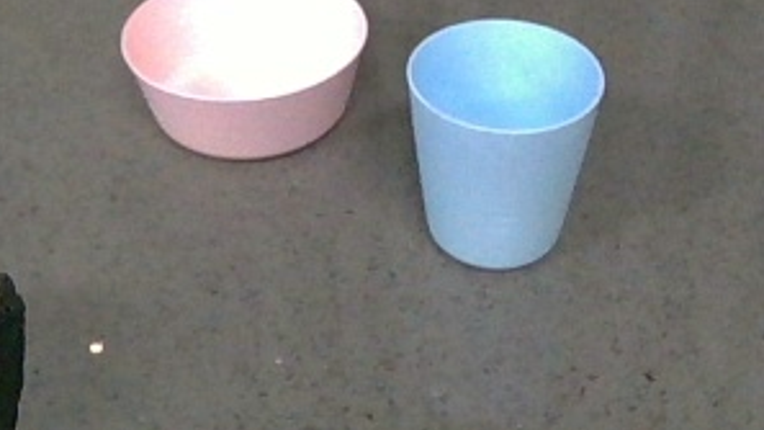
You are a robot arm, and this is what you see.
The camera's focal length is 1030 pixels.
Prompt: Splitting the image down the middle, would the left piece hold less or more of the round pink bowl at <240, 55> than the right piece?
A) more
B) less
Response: A) more

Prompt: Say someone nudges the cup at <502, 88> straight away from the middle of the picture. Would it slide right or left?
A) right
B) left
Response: A) right

